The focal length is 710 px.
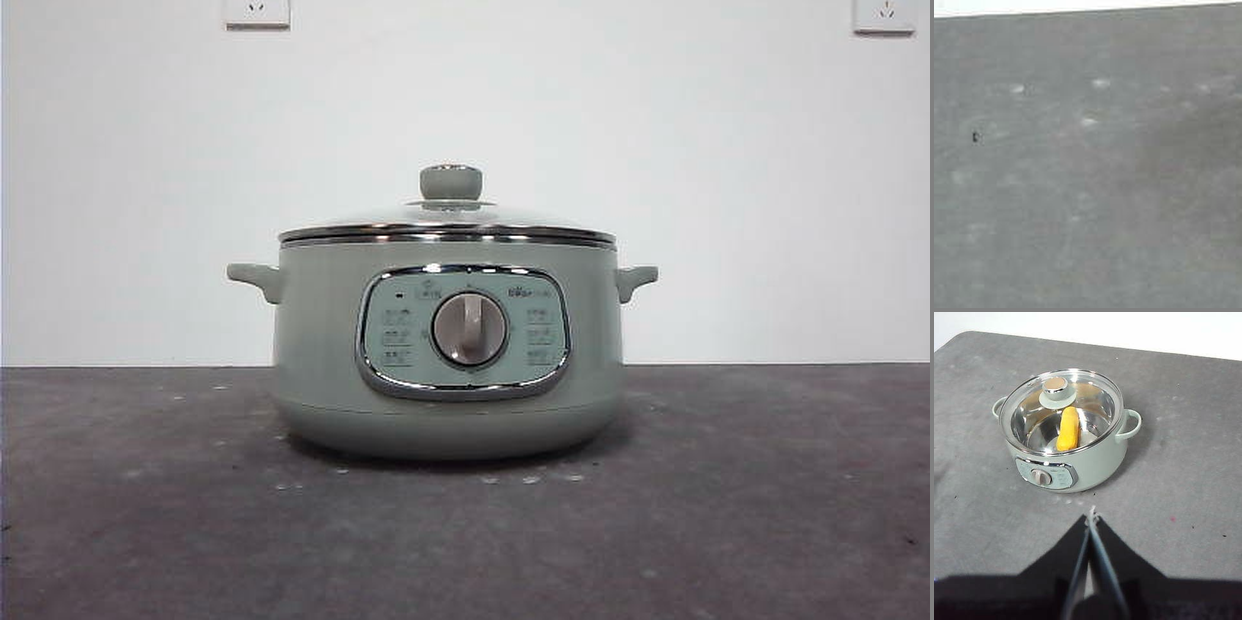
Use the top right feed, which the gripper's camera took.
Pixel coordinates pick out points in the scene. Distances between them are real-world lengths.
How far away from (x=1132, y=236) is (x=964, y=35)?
372mm

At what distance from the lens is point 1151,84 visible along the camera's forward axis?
1.854 feet

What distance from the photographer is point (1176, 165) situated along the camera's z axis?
0.443 metres

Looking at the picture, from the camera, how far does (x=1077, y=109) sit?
0.528 metres

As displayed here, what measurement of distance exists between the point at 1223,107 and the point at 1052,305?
0.245 metres

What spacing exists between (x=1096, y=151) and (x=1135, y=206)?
75 mm

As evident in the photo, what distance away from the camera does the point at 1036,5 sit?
0.751m

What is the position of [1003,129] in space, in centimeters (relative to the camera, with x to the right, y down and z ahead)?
(-5.7, -1.6, 50.3)

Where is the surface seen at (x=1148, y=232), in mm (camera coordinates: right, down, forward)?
(32, 42, 380)

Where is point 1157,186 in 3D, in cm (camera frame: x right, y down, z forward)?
(4.1, 1.9, 42.2)

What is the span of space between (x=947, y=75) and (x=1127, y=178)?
22.6cm

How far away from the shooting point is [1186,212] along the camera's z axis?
0.394 m

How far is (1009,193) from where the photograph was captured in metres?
0.423

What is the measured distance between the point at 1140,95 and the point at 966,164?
6.05 inches

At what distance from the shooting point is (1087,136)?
48.7cm

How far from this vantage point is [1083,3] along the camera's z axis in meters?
0.754

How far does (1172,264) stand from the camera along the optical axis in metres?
0.352
